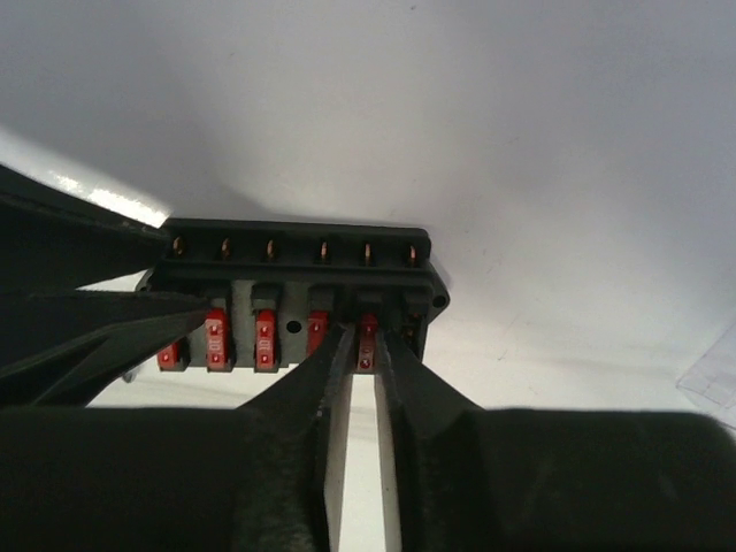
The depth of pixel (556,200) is 165 mm.
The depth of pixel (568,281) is 181 mm.
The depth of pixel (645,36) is 140 mm.
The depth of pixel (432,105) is 146 mm.
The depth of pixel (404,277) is 153 mm.
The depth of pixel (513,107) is 148 mm.
